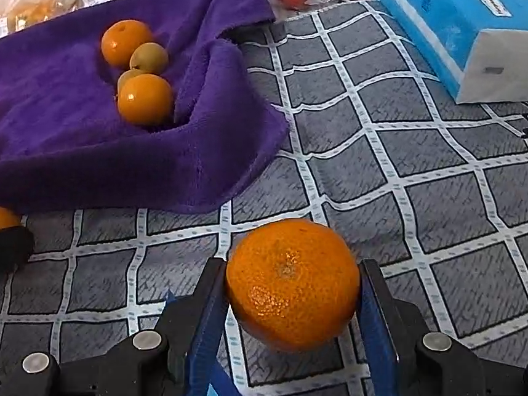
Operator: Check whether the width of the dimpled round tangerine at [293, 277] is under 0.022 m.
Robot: No
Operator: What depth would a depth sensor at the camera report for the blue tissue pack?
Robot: 0.169 m
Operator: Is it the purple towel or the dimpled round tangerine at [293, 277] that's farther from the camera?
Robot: The purple towel
